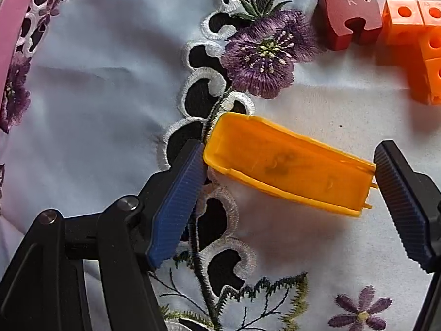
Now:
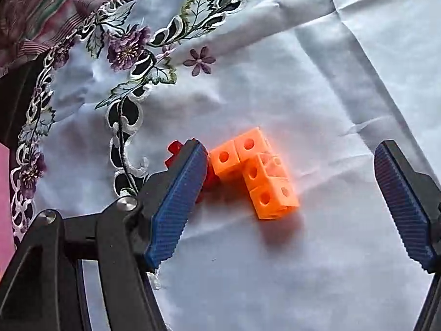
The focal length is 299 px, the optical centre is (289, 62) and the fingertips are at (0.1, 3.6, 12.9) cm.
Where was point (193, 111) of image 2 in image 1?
out of view
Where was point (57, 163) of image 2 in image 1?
out of view
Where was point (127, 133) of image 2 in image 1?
out of view
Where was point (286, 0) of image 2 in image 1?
out of view
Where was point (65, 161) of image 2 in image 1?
out of view
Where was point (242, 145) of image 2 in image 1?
[426, 10]
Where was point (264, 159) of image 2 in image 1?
out of view
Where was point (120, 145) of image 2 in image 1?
out of view
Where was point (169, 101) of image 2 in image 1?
out of view
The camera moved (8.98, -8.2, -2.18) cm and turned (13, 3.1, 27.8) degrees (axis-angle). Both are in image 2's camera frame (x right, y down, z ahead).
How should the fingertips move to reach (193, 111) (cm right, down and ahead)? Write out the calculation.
Match in image 1: out of view, so can't triangulate
Estimated depth ≈ 24.0 cm
Right of the camera ≈ -8.1 cm
Down from the camera ≈ 4.1 cm
From the fingertips = (right, down, depth) - fingertips = (-8.1, 4.1, 24.0) - (0.1, 3.6, 12.9) = (-8.2, 0.5, 11.1) cm
Between the fingers? no
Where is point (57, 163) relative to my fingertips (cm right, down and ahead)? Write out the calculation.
Match in image 1: out of view, so can't triangulate
Estimated depth ≈ 22.5 cm
Right of the camera ≈ -23.9 cm
Down from the camera ≈ 10.4 cm
From the fingertips = (right, down, depth) - fingertips = (-23.9, 10.4, 22.5) - (0.1, 3.6, 12.9) = (-24.0, 6.8, 9.6) cm
Between the fingers? no
